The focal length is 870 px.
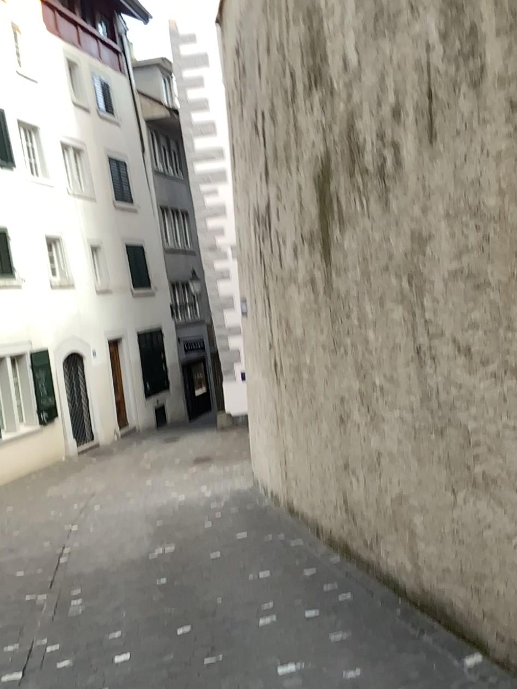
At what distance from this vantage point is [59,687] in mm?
4645

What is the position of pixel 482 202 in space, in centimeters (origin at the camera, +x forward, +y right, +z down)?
(328, 86, -54)

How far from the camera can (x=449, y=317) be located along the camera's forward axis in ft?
12.6

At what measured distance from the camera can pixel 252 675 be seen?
4.19 meters

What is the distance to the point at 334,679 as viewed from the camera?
3.93 meters

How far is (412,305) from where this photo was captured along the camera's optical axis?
4.41 metres

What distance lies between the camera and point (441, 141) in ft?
12.1

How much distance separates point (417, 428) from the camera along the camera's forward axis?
4.51 metres

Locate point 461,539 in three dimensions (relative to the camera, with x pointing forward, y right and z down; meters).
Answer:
(4.02, 0.94, 0.90)

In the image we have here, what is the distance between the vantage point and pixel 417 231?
4.21m

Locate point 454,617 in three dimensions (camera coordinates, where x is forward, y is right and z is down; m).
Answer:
(4.22, 0.95, 1.32)

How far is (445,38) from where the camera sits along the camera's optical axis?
11.5 ft
